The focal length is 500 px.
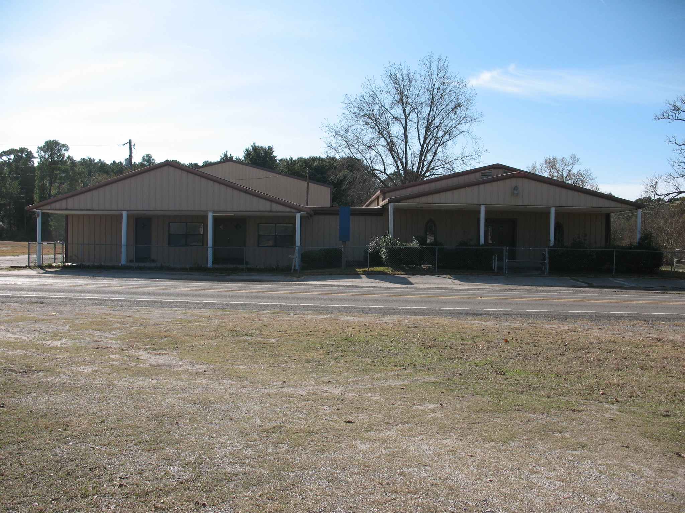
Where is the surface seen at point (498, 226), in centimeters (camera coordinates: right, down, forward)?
(881, -168, 2839)

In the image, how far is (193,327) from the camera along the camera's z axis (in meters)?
9.20

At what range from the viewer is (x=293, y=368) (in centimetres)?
664

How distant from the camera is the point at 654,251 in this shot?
23.0 meters

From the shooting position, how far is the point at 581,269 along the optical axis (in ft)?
76.9

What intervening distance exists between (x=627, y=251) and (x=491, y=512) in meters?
23.5

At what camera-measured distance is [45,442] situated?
157 inches

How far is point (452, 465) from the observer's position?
3.89 metres

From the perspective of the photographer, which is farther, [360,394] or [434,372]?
[434,372]

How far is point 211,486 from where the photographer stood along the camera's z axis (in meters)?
3.46

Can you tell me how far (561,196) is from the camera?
2466cm

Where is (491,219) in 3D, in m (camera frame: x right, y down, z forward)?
(8.38, -2.10, 28.20)

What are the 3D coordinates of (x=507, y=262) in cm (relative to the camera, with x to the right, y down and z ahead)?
(867, 31, 2628)

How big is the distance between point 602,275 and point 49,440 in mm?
23434

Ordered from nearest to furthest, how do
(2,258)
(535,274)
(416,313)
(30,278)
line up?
(416,313), (30,278), (535,274), (2,258)

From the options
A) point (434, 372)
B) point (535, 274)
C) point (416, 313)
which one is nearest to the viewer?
point (434, 372)

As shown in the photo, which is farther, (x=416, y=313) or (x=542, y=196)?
(x=542, y=196)

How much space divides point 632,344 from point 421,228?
63.5 ft

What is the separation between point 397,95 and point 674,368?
43.3 m

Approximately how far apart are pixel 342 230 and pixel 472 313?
12.4 meters

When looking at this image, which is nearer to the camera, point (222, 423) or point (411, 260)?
point (222, 423)

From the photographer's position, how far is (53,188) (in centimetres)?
7556

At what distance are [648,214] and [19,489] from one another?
44.7 m
